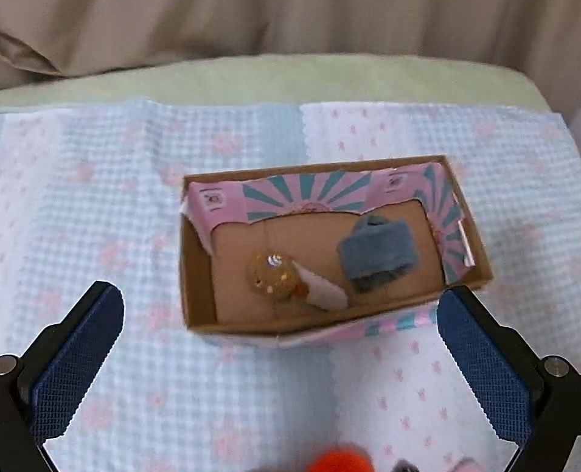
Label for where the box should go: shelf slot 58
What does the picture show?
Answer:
A gripper's view of an open box with two soft-looking items inside, set on a patterned cloth.
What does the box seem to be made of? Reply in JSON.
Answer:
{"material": "cardboard"}
Tell me how far into the scene the open cardboard box located at 197,289 sits, measured from the camera.
Answer:
Approximately 366 mm.
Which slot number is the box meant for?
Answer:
The box is meant for shelf slot 58.
Compute the norm of the vector from point 93,20 to the open cardboard box located at 197,289.
Answer:
Approximately 511 mm.
depth from camera for point 401,83
Answer:
Approximately 597 mm.
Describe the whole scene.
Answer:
An open box with pink and teal striped flaps sits on a pale blue and white patterned cloth, holding a brown and white item and a grey-blue one. Two dark gripper fingers reach in from the left and right, and something bright orange-red shows at the bottom edge. Behind the cloth are a pale green strip and beige fabric.
Depth-wise, how much farther is point 211,133 than point 243,372?
Answer:
Approximately 139 mm.
